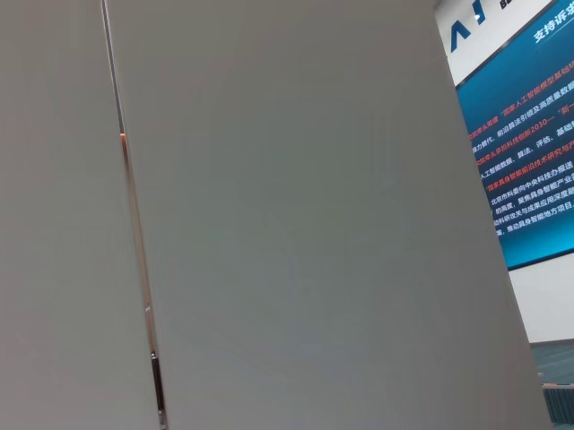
1. Tell me which of the blue screen located at <525, 161> and point <213, 84> sits nearer to the lens.
point <213, 84>
2. Range to point <486, 23>? (Unit: inches)
250.8 in
3. Find the depth of point <285, 388>. (Unit: inches)
18.0 in
4. What depth would a depth sensor at the camera report for point <238, 397>? (Unit: inches)
17.2 in
5. Could you estimate how far point <53, 294> is from the camera? (Unit: inches)
15.7 in
